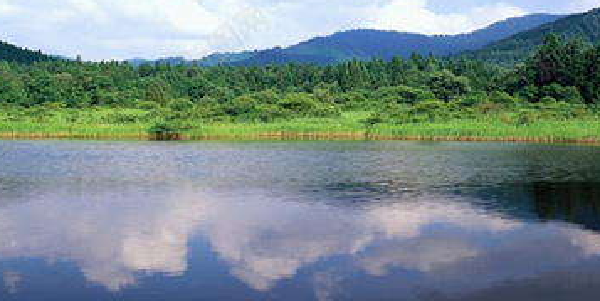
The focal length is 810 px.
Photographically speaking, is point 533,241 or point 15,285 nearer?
point 15,285

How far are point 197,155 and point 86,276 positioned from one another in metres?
30.2

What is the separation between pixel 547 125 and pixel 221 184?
3907cm

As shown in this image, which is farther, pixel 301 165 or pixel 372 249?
pixel 301 165

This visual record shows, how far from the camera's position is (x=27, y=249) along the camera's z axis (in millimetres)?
19569

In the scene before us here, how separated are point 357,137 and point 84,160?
2569cm

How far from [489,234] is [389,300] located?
7.79m

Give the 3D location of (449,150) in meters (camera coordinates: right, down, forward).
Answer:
(9.32, -0.05, 51.76)

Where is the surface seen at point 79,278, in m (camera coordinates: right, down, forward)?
(-4.60, 2.66, 16.88)

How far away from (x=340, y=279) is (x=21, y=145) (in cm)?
4162

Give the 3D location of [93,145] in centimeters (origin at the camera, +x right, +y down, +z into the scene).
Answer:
(-1407, -33, 5441)

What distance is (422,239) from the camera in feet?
71.6

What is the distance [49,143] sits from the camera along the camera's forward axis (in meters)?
55.6

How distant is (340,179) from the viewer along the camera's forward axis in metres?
35.5

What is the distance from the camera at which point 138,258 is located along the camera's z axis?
747 inches

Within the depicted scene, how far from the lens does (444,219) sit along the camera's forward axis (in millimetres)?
25081

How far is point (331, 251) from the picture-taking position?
66.0 feet

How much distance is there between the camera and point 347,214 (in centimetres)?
2573

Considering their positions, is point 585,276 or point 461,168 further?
point 461,168

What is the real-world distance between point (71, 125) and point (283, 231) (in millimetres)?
48223

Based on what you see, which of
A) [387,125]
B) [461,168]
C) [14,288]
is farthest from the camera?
[387,125]

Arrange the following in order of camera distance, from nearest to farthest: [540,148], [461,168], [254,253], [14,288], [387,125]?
[14,288], [254,253], [461,168], [540,148], [387,125]

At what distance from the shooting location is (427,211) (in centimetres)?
2664
